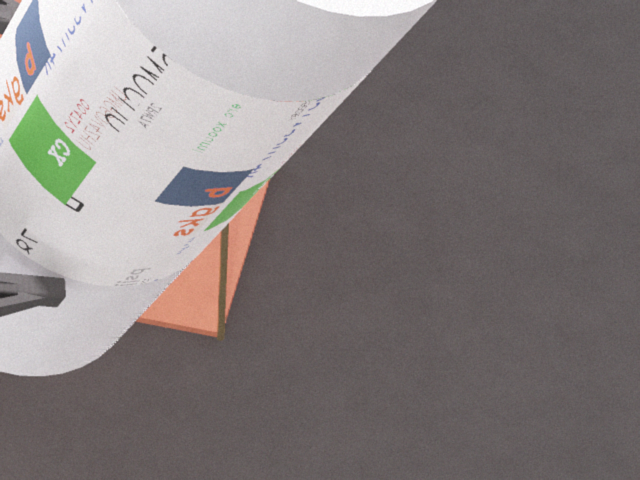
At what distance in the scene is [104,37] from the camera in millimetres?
389

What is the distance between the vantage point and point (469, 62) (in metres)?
2.202

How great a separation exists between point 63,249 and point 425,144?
1.636 m

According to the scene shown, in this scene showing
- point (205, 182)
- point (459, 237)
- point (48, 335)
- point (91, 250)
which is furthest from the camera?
point (459, 237)

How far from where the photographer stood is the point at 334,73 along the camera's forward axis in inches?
15.13

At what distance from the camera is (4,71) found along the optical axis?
17.35 inches

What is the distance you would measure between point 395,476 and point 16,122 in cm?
131.0

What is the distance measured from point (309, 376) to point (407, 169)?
0.374m

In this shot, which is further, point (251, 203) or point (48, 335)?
point (251, 203)

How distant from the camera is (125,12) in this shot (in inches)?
14.93

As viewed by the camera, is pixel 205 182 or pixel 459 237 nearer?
pixel 205 182

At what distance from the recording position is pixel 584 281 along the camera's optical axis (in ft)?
6.316

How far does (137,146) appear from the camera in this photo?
41.1 centimetres

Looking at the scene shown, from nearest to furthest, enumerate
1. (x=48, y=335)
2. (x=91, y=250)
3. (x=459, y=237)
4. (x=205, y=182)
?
(x=205, y=182) < (x=91, y=250) < (x=48, y=335) < (x=459, y=237)

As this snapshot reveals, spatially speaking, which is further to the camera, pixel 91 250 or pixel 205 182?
pixel 91 250

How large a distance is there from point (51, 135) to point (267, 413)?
1.344 meters

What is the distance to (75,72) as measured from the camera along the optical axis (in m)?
0.405

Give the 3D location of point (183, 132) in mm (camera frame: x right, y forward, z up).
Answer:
(-35, 402, 28)

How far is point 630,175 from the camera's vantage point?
6.771 feet

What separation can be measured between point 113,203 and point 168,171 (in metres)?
0.025

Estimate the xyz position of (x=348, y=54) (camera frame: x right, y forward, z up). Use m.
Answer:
(0.007, 0.377, 0.045)

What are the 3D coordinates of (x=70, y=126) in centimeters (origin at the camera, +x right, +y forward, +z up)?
(-6.7, 41.8, 3.0)

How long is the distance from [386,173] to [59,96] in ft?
5.338
